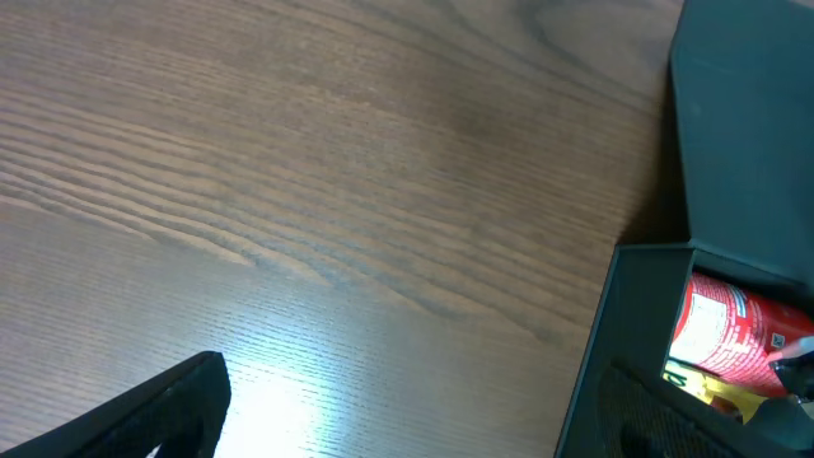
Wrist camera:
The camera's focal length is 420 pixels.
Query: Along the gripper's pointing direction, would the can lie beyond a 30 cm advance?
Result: No.
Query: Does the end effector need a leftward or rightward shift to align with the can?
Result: right
